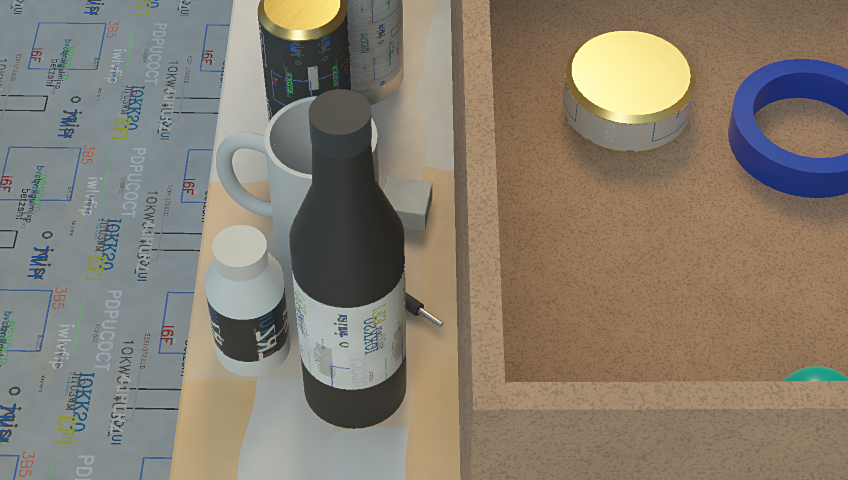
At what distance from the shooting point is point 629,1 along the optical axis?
1.179 metres

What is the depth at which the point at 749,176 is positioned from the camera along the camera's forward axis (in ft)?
3.526

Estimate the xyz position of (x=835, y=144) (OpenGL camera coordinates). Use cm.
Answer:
(26.9, 6.2, -109.2)

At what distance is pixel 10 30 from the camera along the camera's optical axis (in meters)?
2.488

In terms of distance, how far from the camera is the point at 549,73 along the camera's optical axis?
44.64 inches

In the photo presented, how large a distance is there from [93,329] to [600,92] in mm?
1211

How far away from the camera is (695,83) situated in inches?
42.69

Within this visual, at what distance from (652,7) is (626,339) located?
0.954ft

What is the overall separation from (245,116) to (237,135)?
0.433 ft

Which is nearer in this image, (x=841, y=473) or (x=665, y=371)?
(x=841, y=473)

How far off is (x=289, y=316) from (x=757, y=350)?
28.0cm

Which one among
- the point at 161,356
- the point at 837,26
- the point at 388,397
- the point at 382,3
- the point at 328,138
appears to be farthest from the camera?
the point at 161,356

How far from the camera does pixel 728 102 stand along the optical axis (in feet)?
3.663

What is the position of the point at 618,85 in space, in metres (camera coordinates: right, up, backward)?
(0.126, 0.100, -1.078)

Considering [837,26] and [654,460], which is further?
[837,26]

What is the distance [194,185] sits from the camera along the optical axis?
229.4 centimetres

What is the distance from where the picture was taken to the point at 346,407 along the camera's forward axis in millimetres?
940
